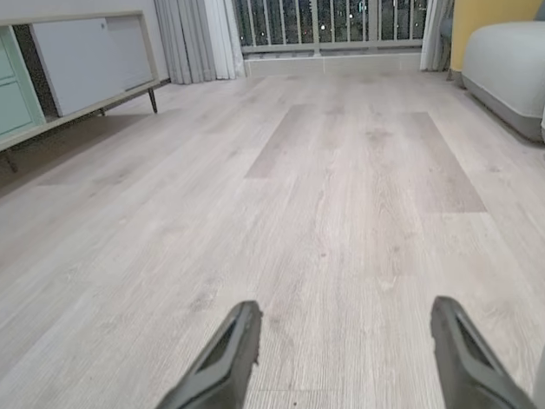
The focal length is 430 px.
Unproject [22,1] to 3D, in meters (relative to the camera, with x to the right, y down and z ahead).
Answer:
(-1.112, -0.911, 2.204)

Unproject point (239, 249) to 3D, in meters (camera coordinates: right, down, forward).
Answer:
(-0.077, 0.112, 1.067)

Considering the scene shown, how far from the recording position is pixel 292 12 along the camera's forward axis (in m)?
3.85

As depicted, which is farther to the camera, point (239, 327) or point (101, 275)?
point (101, 275)

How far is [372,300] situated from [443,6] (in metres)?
3.31

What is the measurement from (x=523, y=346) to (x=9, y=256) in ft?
3.97

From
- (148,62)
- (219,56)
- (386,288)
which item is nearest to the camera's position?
(386,288)

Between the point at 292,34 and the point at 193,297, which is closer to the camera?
the point at 193,297

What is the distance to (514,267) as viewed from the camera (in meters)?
0.84

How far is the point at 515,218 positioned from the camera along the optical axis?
1029mm

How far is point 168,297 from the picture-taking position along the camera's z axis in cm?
92.1

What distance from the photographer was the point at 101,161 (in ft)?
6.34

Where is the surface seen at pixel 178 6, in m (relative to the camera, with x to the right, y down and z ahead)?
(-0.681, -1.465, 3.504)

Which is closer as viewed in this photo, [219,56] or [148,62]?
[148,62]

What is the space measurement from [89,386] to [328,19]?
3.73 meters

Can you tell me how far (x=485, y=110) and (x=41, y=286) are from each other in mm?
2002

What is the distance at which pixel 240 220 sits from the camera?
1.22m

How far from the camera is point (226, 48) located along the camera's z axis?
367.7cm

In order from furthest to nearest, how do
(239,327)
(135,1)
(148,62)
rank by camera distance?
(135,1)
(148,62)
(239,327)

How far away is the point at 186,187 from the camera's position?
4.980ft

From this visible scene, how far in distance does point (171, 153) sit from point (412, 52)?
260.5 centimetres

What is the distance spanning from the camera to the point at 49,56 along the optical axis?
70.77 inches

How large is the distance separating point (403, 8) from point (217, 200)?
3.15m
